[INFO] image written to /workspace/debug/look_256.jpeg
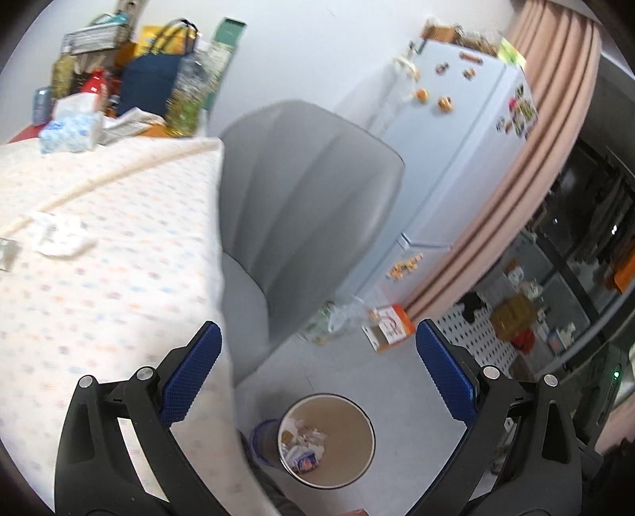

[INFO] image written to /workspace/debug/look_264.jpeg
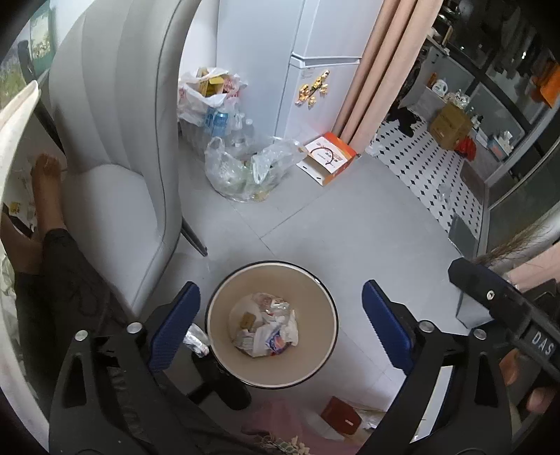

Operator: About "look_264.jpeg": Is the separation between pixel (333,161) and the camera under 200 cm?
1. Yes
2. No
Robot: 1.
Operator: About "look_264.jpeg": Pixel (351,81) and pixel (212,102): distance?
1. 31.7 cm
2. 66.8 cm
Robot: 2.
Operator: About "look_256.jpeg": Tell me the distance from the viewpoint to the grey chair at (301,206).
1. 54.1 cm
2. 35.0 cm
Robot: 1.
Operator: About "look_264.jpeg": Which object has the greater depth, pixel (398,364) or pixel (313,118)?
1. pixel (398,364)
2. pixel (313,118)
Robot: 2.
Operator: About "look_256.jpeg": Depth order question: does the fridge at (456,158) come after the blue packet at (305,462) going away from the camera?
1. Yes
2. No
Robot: 1.
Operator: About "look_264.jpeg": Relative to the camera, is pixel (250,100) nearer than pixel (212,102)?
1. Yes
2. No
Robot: 2.
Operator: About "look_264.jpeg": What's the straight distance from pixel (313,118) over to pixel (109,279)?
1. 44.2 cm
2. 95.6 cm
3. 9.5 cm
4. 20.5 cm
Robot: 2.
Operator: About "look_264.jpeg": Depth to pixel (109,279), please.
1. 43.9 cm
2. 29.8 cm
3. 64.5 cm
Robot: 2.
